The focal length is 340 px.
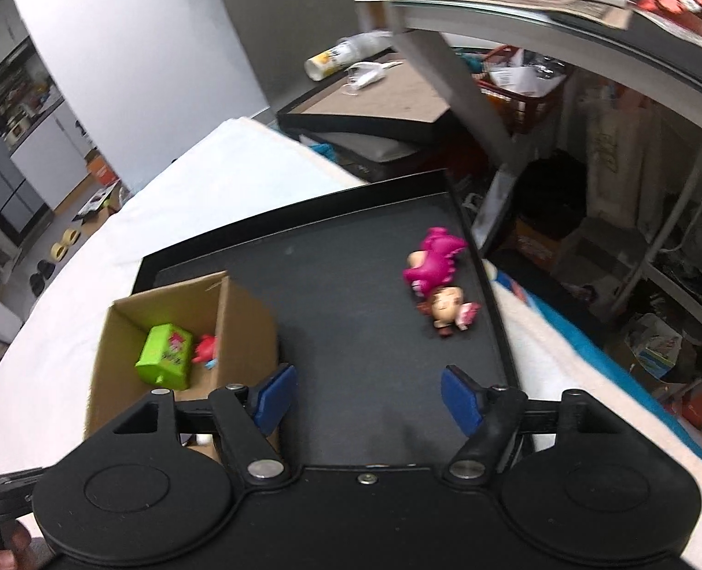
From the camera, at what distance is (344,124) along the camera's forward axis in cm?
50.6

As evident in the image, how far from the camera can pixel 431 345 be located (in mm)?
276

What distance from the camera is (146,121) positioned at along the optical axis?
1.192 meters

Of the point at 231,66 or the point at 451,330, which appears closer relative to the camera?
the point at 451,330

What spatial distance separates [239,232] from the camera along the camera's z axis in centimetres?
38.3

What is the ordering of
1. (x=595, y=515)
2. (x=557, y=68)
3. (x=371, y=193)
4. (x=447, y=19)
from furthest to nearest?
(x=557, y=68)
(x=371, y=193)
(x=447, y=19)
(x=595, y=515)

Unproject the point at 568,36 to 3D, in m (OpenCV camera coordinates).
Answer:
(0.127, -0.150, 0.132)

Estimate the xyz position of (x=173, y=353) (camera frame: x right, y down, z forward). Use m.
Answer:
(-0.166, 0.063, 0.284)

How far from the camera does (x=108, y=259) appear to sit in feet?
1.649

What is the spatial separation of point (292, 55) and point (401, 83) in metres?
0.279

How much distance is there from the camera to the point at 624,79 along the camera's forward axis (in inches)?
4.87

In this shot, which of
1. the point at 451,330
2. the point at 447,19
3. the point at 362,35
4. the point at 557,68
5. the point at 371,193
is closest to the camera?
the point at 447,19

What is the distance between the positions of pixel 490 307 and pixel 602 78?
42.2cm

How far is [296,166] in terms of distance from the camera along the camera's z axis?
469 mm

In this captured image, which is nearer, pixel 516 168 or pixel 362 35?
pixel 516 168

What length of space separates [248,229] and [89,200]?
151.9 centimetres

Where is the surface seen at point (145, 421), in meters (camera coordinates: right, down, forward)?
(-0.056, 0.036, 0.074)

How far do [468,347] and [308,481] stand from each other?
0.237 meters

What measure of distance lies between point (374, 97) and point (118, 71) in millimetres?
1204

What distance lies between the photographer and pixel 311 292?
13.12 inches

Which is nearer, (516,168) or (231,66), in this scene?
(516,168)

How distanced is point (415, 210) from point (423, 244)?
0.069 meters

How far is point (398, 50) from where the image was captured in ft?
0.943
